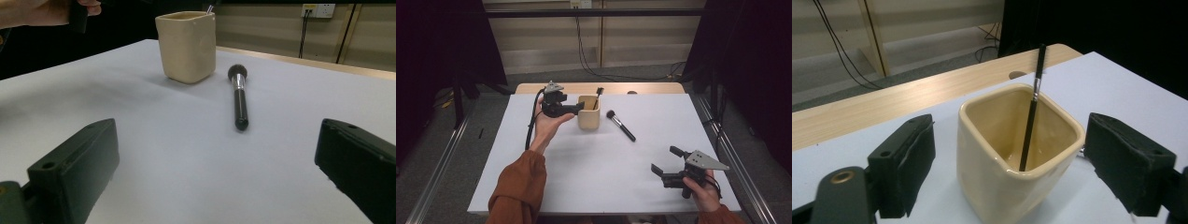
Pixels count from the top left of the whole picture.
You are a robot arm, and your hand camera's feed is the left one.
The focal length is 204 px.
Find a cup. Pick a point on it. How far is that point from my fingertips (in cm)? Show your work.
Where the fingertips would meet: pixel (213, 123), depth ≈ 11.2 cm
Cup: pixel (187, 47), depth ≈ 32.0 cm
Ahead = object depth − fingertip depth = 32.0 − 11.2 = 20.8 cm
Right of the fingertips ≈ -2.5 cm
Down from the fingertips ≈ -10.8 cm
Total distance = √(ahead² + right² + down²) = √(20.8² + (-2.5)² + (-10.8)²) = 23.6 cm
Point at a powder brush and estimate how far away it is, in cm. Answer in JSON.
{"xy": [239, 100], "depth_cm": 27.3}
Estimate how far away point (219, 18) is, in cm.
162.9
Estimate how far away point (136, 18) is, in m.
0.955
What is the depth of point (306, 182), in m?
0.177
